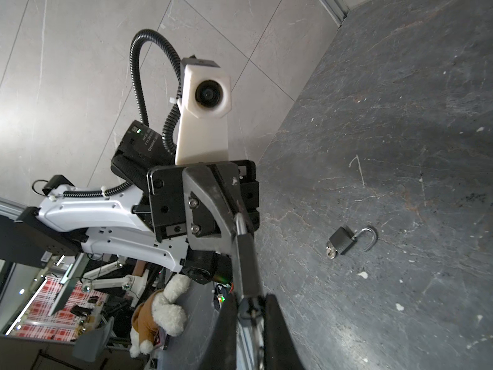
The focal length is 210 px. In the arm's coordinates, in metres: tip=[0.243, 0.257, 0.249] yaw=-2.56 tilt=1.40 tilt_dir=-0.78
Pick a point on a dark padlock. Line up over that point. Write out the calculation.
Dark padlock: at (246, 265)
Spot straight below the gripper: (440, 366)
Gap right in the picture: about 0.008 m (measured parallel to the ground, though from here the point appears left of the landing spot)
Gap up in the picture: about 0.012 m
Picture right, in the arm's axes = (cos(yaw), sin(yaw)) = (cos(-2.56), sin(-2.56)) = (-0.836, -0.549)
Picture up, in the arm's axes = (-sin(yaw), cos(yaw)) = (0.549, -0.836)
Move = gap right * picture right + gap up * picture up = 0.008 * (-0.836, -0.549) + 0.012 * (0.549, -0.836) = (0.000, -0.014) m
Goal = tip + move = (0.243, 0.257) + (0.000, -0.014) = (0.243, 0.243) m
Distance to move = sqrt(0.000^2 + (-0.014)^2) = 0.014 m
Lined up before the move (within 0.02 m)? 0.014 < 0.02, so yes
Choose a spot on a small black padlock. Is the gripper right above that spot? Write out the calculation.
Small black padlock: at (341, 240)
Spot straight below the gripper: (440, 366)
Gap right in the picture: about -0.043 m
Gap up in the picture: about 0.147 m
Picture right, in the arm's axes = (cos(yaw), sin(yaw)) = (cos(-2.56), sin(-2.56)) = (-0.836, -0.549)
Picture up, in the arm's axes = (-sin(yaw), cos(yaw)) = (0.549, -0.836)
Move = gap right * picture right + gap up * picture up = -0.043 * (-0.836, -0.549) + 0.147 * (0.549, -0.836) = (0.117, -0.099) m
Goal = tip + move = (0.243, 0.257) + (0.117, -0.099) = (0.360, 0.158) m
Distance to move = sqrt(0.117^2 + (-0.099)^2) = 0.153 m
Lined up (within 0.02 m)? 0.153 >= 0.02, so no
